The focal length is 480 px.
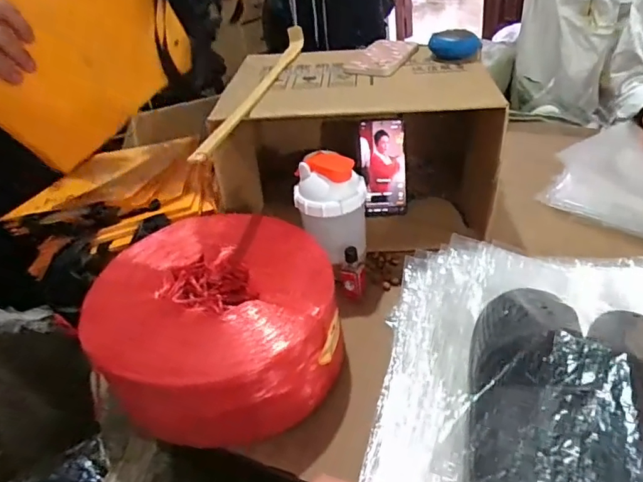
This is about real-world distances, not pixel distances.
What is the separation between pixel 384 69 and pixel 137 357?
0.525m

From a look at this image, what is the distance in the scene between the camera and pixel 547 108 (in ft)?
3.885

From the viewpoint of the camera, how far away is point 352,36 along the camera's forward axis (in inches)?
66.31

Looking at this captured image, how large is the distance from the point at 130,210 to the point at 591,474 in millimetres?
704

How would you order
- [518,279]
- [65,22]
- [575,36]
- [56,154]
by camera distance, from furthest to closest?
[575,36] → [56,154] → [65,22] → [518,279]

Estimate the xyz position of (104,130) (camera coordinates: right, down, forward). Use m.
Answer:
(-0.329, -0.173, 0.803)

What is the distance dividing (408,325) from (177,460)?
0.304 meters

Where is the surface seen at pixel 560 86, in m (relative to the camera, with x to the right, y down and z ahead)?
(1.331, -0.857, 2.467)

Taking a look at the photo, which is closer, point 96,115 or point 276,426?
point 276,426

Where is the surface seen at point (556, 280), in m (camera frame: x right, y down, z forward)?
(0.308, 0.052, 0.591)

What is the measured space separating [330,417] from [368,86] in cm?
46.7

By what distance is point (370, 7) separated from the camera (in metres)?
1.652

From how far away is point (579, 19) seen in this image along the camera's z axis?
221.2 centimetres

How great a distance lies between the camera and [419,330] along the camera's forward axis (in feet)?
1.830

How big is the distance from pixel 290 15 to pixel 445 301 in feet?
4.637

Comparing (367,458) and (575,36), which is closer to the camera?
(367,458)

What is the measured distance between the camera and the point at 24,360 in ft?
2.658

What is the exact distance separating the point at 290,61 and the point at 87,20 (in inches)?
11.61

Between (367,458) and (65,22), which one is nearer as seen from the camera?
(367,458)

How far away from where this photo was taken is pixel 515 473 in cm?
38.2

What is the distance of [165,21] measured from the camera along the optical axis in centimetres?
74.6

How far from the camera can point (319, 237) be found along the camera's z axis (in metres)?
0.689

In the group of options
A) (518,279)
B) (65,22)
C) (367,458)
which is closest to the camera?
(367,458)
